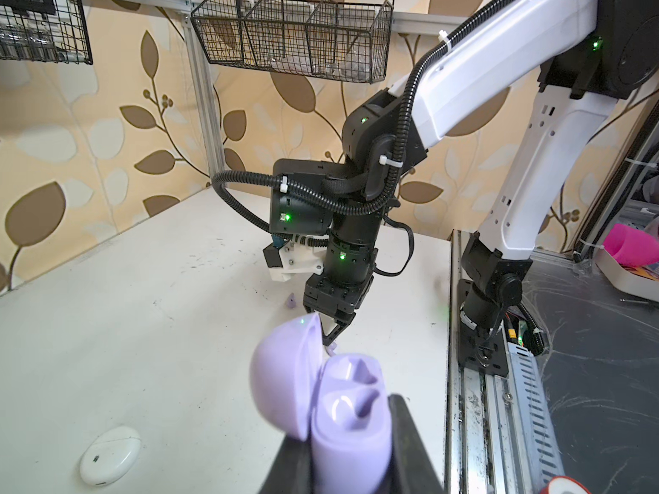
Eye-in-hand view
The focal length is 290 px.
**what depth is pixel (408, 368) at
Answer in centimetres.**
about 40.6cm

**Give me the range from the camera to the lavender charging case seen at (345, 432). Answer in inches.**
about 2.4in

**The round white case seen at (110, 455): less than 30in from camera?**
yes

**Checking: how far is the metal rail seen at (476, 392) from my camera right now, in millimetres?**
about 376mm

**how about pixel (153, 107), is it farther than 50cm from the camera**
yes

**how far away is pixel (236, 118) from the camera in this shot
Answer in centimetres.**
about 84.1cm

